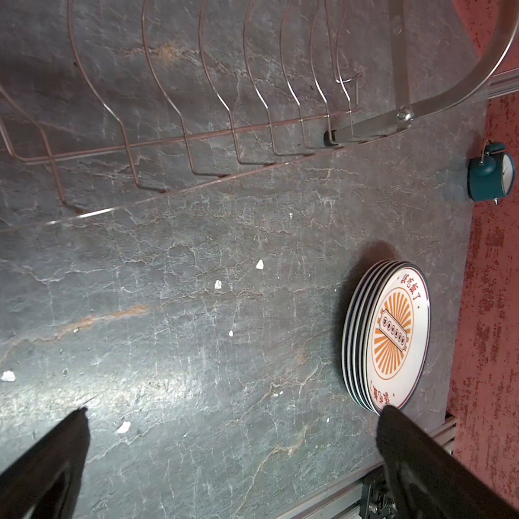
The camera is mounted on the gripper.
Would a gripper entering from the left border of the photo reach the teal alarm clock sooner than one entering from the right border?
No.
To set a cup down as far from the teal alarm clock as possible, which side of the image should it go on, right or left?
Left.
